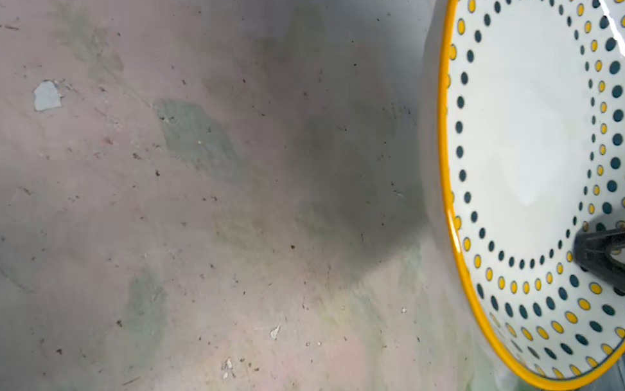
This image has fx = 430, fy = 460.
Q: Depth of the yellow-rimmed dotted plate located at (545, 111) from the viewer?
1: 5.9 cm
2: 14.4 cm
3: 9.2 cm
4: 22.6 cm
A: 4
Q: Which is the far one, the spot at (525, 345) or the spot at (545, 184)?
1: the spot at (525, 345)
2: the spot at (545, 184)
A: 2
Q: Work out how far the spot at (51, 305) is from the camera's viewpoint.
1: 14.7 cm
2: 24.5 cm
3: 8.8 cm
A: 1
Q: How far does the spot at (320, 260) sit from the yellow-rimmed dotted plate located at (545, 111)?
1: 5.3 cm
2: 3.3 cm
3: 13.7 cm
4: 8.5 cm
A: 3
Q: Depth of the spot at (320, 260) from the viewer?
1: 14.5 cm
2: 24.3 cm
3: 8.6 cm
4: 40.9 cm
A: 2
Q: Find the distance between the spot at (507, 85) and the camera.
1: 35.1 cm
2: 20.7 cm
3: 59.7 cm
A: 2
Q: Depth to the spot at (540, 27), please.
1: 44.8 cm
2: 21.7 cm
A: 2
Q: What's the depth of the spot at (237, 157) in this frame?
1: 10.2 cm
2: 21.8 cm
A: 2
